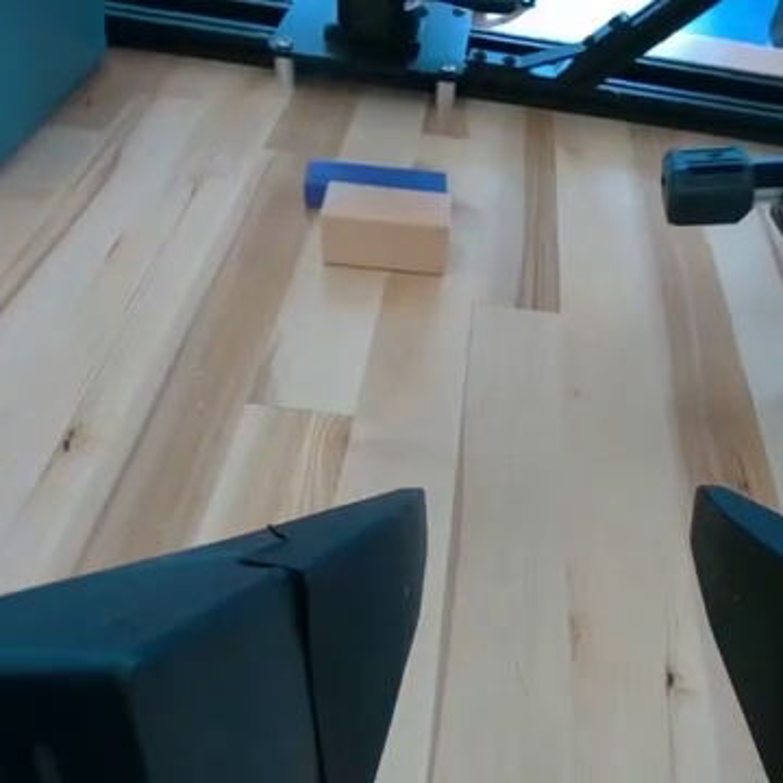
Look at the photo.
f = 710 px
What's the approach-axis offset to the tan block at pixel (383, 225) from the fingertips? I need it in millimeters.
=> 249 millimeters ahead.
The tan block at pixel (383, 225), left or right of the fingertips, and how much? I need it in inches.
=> 2.5 inches to the left, approximately.
